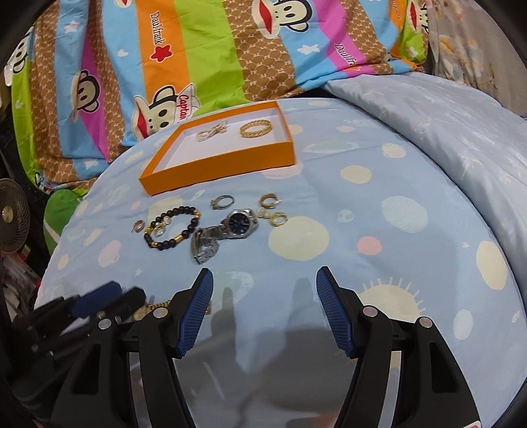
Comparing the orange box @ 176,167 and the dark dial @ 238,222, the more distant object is the orange box.
